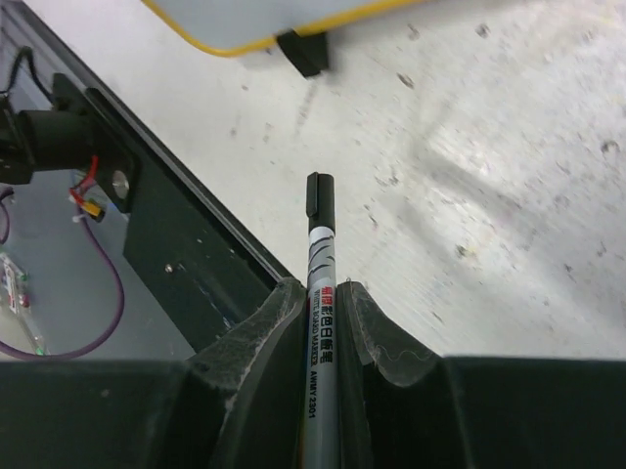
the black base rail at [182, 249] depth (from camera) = 40 centimetres
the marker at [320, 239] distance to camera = 16 centimetres
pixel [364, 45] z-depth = 24 centimetres
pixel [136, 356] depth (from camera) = 52 centimetres
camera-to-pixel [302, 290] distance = 12 centimetres
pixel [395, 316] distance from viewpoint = 26 centimetres
